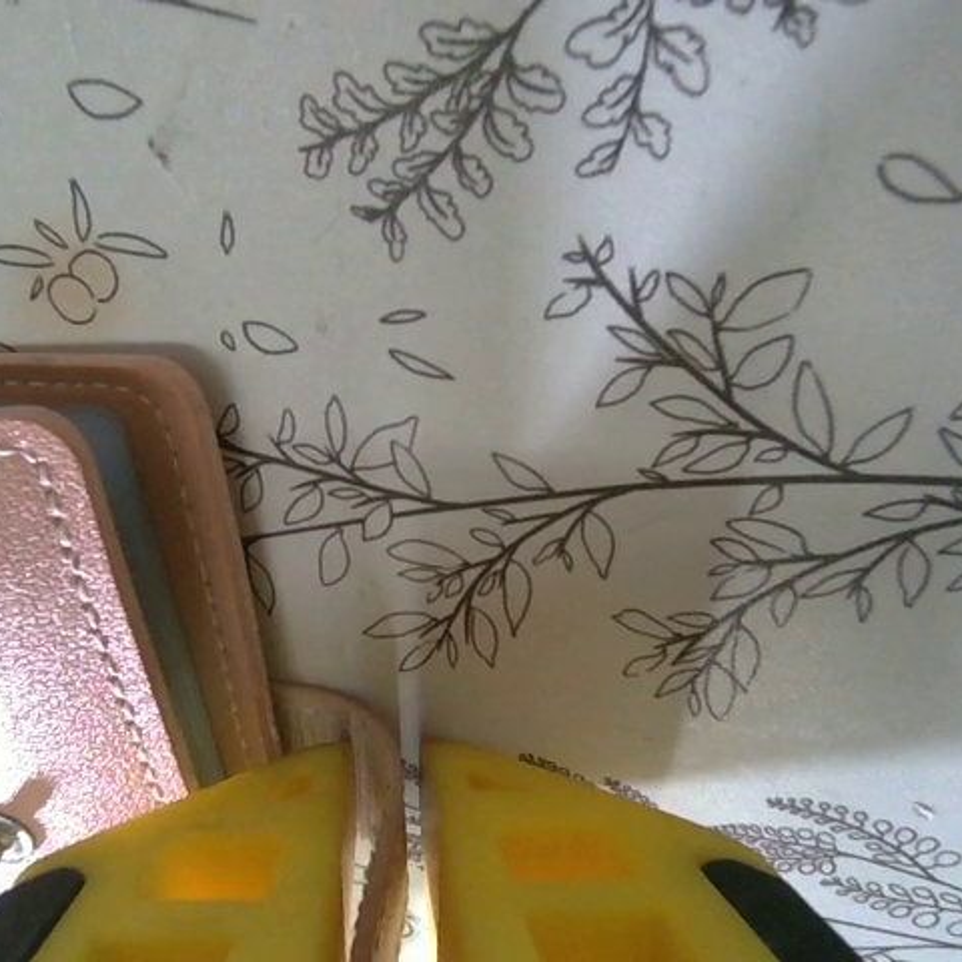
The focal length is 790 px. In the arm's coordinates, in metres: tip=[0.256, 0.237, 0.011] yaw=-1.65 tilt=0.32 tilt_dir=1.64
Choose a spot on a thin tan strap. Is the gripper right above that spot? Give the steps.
Thin tan strap: at (373, 804)
Going straight down, the gripper lands at: (388, 778)
Gap right in the picture ≈ -0.001 m
Gap up in the picture ≈ -0.001 m
Picture right, in the arm's axes = (cos(yaw), sin(yaw)) = (cos(-1.65), sin(-1.65)) = (-0.079, -0.997)
Picture up, in the arm's axes = (-sin(yaw), cos(yaw)) = (0.997, -0.079)
Move = gap right × picture right + gap up × picture up = -0.001 × (-0.079, -0.997) + (-0.001) × (0.997, -0.079) = (-0.001, 0.001) m
New position = tip + move = (0.256, 0.237) + (-0.001, 0.001) = (0.255, 0.238) m
Distance to move = √((-0.001)² + 0.001²) = 0.001 m
Lined up (within 0.02 m)? 0.001 < 0.02, so yes
